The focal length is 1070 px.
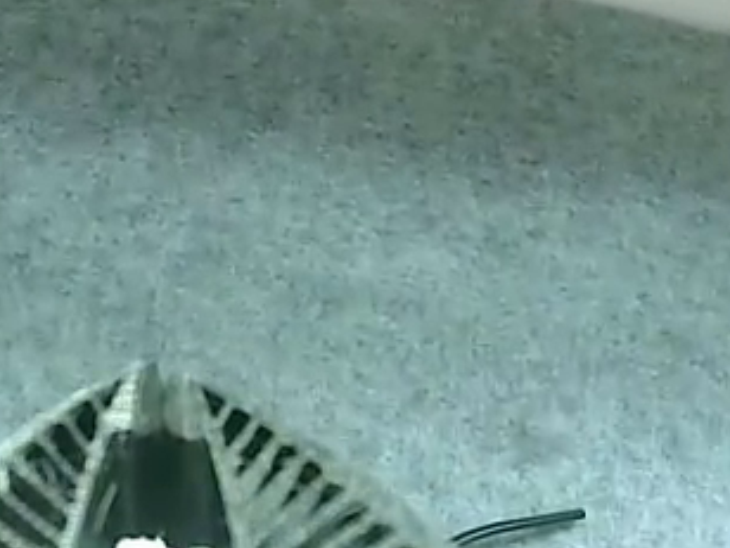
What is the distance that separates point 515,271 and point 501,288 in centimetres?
1.1

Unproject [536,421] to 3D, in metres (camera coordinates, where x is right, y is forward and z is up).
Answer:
(0.061, 0.398, -0.052)

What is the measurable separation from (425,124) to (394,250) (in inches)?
2.44

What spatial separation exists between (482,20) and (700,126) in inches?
4.48

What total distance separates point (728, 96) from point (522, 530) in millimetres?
252

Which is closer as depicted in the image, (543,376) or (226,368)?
(226,368)

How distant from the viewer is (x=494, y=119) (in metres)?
0.45

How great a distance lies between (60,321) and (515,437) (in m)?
0.17

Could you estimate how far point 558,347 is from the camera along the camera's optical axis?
1.365 ft

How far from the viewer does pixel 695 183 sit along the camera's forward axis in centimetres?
48.5

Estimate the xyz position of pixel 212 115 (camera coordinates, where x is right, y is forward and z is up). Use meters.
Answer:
(-0.057, 0.392, 0.059)

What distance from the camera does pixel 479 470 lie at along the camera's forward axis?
0.38 m

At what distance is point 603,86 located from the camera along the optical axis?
486 mm

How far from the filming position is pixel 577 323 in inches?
16.73

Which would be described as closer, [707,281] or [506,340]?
[506,340]

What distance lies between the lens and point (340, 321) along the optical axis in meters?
0.38

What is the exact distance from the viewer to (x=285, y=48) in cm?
42.0

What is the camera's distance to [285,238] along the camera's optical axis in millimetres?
384

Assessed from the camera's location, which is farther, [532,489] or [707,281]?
[707,281]

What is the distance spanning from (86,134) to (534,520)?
20.3 centimetres

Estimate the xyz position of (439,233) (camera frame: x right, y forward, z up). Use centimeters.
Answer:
(2.8, 41.4, 1.6)

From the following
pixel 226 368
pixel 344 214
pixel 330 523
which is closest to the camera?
pixel 330 523

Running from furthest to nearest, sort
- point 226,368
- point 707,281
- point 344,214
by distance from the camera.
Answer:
point 707,281, point 344,214, point 226,368
